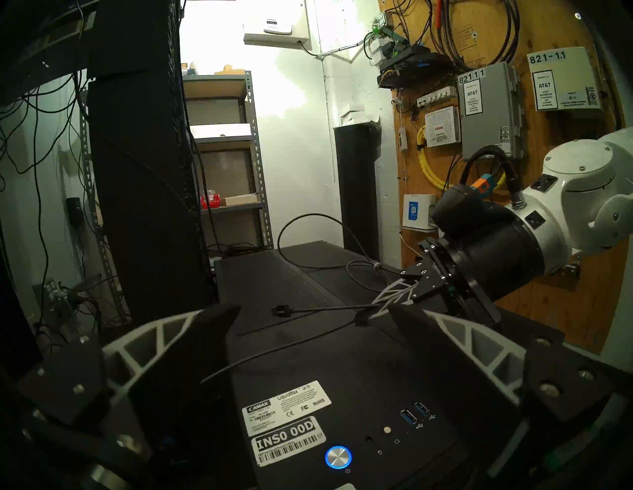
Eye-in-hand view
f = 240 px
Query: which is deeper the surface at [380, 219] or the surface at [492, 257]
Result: The surface at [380, 219]
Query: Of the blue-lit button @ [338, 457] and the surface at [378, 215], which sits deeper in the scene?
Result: The surface at [378, 215]
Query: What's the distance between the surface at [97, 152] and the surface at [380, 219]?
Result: Approx. 1.74 metres
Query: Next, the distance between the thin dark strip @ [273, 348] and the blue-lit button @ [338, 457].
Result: Approx. 0.14 metres
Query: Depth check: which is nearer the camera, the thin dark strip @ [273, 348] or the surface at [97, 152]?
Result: The thin dark strip @ [273, 348]
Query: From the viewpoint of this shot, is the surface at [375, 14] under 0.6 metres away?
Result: No
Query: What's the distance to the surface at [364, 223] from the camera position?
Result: Approx. 1.77 metres
